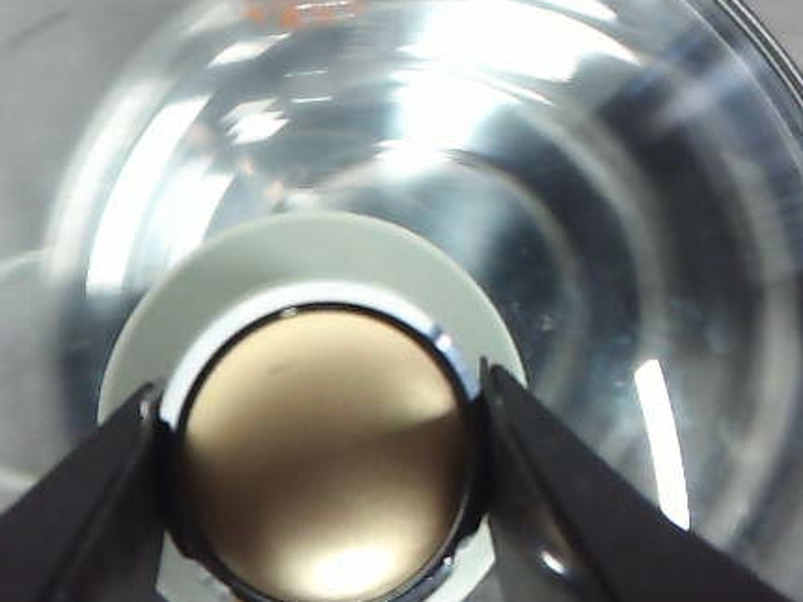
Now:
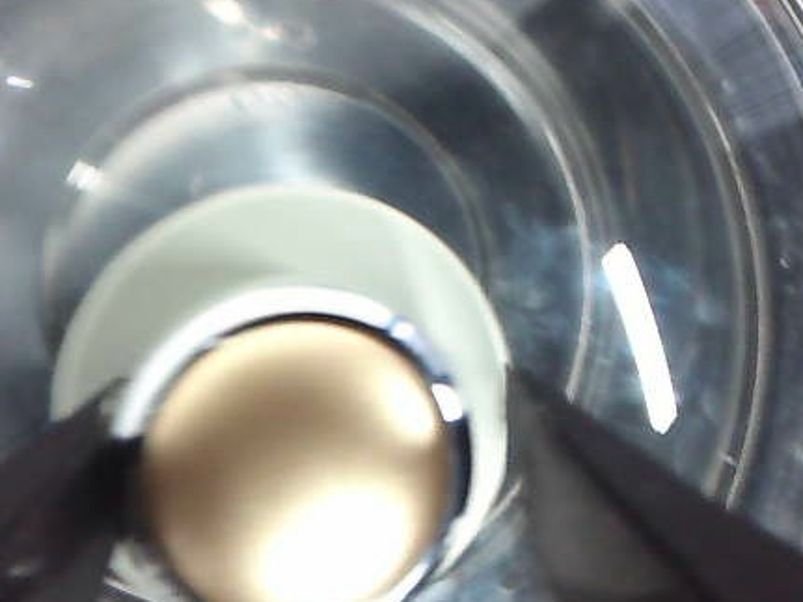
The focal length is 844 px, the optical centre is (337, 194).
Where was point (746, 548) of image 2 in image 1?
on the gripper
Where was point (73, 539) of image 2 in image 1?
on the gripper
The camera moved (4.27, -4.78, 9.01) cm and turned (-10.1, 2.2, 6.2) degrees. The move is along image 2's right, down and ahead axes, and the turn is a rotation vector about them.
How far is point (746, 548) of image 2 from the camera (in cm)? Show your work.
In image 1: it moves with the camera, so can't triangulate
Depth by eye ≈ 7.8 cm
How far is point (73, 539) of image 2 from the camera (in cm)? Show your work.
In image 1: it moves with the camera, so can't triangulate
Depth by eye ≈ 9.6 cm
